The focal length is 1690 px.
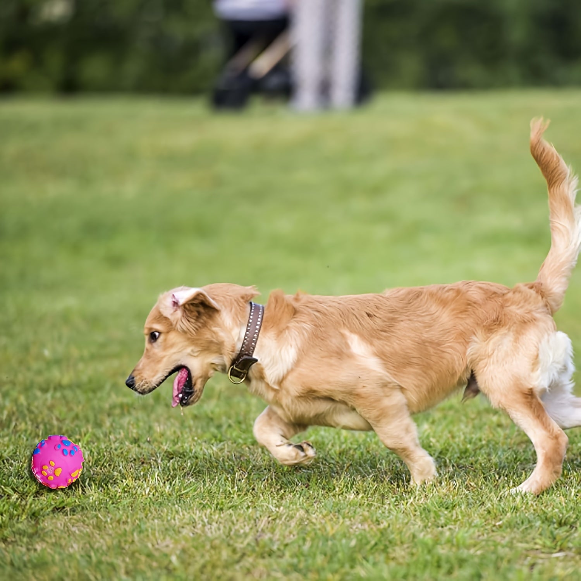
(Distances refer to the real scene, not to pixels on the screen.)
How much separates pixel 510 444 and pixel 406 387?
2158mm

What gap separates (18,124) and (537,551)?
131 feet

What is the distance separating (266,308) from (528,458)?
7.47 ft

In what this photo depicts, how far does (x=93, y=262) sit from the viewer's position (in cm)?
3091

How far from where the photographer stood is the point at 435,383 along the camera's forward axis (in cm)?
973

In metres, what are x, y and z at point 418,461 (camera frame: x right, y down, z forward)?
(0.72, 0.97, 9.53)

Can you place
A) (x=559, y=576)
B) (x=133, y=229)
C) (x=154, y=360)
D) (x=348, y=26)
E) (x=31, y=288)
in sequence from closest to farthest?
(x=559, y=576)
(x=154, y=360)
(x=31, y=288)
(x=133, y=229)
(x=348, y=26)

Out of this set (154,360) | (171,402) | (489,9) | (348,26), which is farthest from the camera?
(489,9)

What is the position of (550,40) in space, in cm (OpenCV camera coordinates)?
(1086, -1041, 7056)

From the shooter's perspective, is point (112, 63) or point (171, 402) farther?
point (112, 63)

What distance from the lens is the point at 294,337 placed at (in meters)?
9.48

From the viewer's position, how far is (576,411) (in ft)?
32.9

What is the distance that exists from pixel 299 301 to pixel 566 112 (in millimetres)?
33045

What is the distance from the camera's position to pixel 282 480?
9.98 meters

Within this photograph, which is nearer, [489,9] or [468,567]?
[468,567]

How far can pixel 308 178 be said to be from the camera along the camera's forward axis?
39562 mm

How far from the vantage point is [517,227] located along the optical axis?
32406 mm

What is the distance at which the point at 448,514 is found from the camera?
8.36m

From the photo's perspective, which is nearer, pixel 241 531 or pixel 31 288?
pixel 241 531

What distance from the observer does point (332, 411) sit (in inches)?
377

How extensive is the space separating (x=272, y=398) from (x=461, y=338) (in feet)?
3.74

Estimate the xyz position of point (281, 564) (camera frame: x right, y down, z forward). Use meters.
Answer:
(-0.04, 1.18, 7.26)

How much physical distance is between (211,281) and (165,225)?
26.1 ft
